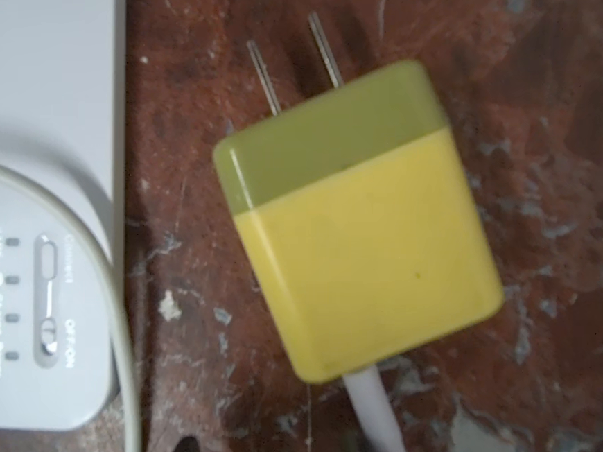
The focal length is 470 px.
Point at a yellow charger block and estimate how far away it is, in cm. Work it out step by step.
Position in the image: (342, 179)
Endpoints: (253, 267), (465, 180)
Apparent span = √((465 − 253)² + (267 − 180)²) = 229 px
True span ≈ 4.1 cm
Depth = focal length × true span / apparent span = 470 × 4.1 / 229 = 8.4 cm
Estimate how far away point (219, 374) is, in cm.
10.9
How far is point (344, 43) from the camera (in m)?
0.11
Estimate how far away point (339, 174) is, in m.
0.09
